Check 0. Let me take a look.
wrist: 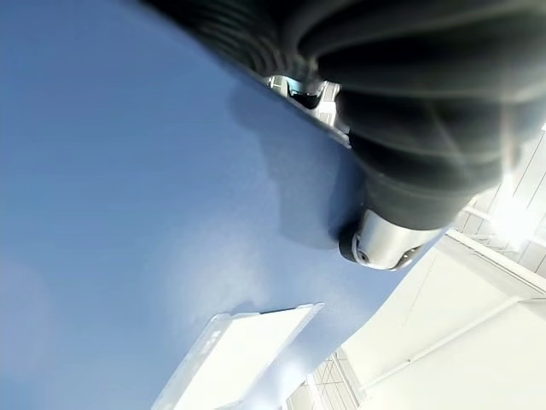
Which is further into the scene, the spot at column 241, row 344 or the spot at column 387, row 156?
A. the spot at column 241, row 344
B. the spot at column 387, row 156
A
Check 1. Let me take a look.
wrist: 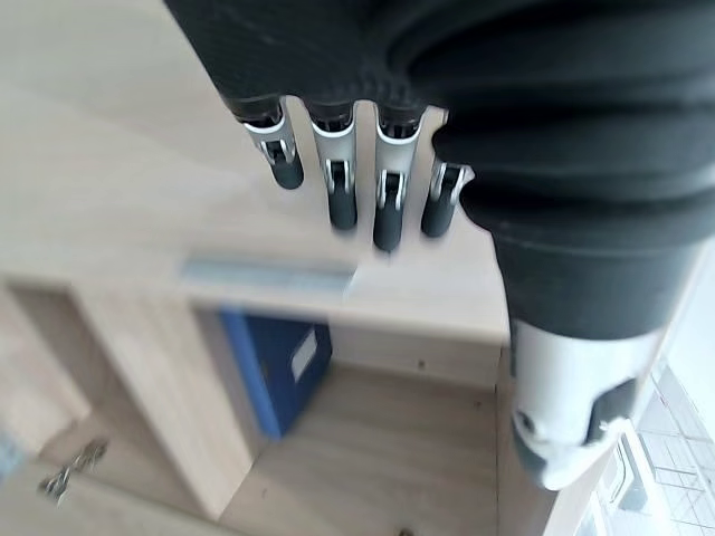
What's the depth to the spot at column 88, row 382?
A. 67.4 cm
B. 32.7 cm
A
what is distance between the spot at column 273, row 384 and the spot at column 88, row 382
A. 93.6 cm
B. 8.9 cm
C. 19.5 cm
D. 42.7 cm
D
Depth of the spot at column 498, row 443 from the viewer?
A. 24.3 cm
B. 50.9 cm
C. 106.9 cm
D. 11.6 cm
B
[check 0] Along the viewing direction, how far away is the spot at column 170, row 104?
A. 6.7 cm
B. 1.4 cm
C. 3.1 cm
A
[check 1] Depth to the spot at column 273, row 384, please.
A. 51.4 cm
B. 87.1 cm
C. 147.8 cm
A
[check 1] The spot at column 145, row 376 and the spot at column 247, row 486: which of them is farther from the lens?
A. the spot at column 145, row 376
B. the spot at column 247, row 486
B
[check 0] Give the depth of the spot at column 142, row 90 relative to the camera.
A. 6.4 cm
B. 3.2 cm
A
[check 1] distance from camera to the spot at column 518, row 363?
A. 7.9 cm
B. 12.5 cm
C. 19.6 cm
A
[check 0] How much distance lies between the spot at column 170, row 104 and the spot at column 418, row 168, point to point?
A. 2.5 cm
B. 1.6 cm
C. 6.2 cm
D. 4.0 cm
C
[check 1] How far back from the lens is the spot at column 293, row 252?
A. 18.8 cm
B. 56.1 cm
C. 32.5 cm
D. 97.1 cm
A
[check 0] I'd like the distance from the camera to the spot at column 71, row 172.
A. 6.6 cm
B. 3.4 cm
A
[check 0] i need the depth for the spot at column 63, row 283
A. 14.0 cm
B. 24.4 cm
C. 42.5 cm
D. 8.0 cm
D
